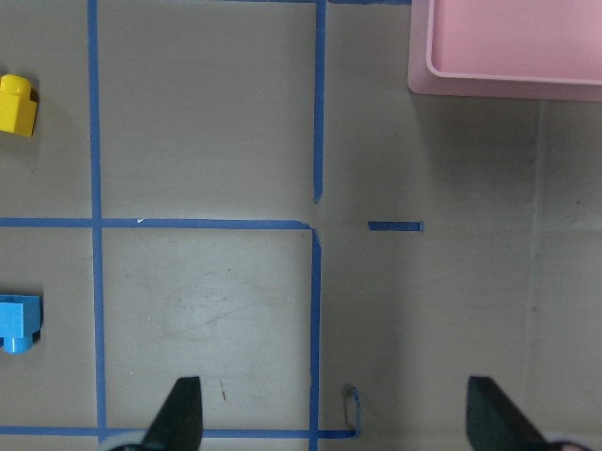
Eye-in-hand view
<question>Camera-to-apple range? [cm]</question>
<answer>I can't spot any apple.</answer>
<question>Is a yellow block visible? Reply YES or NO.</question>
<answer>YES</answer>
<question>Compute the norm of the vector from the point at column 160, row 144 to the point at column 309, row 332. [cm]</question>
<answer>The point at column 160, row 144 and the point at column 309, row 332 are 26.3 cm apart.</answer>
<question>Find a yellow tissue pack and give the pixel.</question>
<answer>This image doesn't seem to have a yellow tissue pack in it.</answer>
